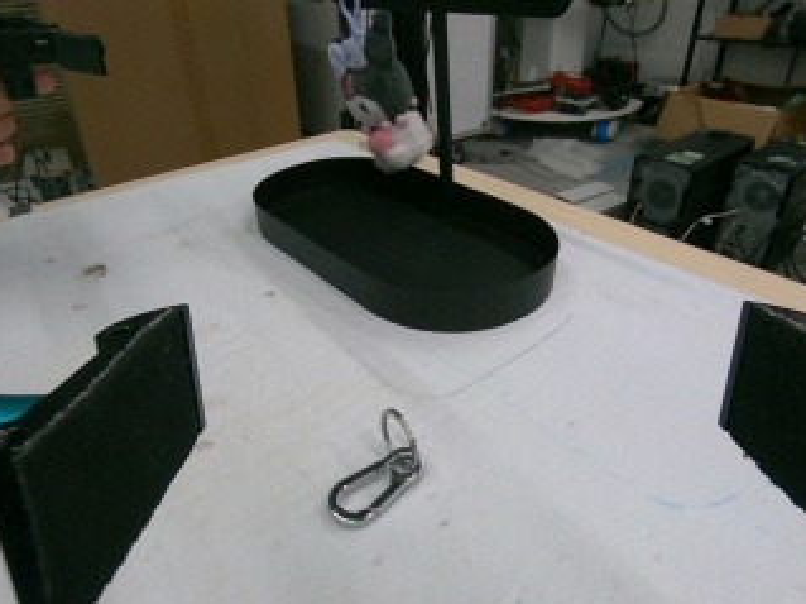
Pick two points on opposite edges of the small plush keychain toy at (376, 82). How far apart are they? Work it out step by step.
Real size ≈ 5.9 cm
Edges: (344, 94), (406, 72)
Size in the image = √((406 - 344)² + (94 - 72)²) = 66 px
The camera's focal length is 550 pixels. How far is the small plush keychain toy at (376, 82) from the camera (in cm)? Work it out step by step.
Distance = focal length × real size / size in the image = 550 × 5.9 / 66 = 49.2 cm
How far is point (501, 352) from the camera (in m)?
0.331
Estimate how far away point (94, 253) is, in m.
0.466
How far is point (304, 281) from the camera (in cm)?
41.1
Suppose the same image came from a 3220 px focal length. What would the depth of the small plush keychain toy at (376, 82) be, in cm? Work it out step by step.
Distance = focal length × real size / size in the image = 3220 × 5.9 / 66 = 287.8 cm
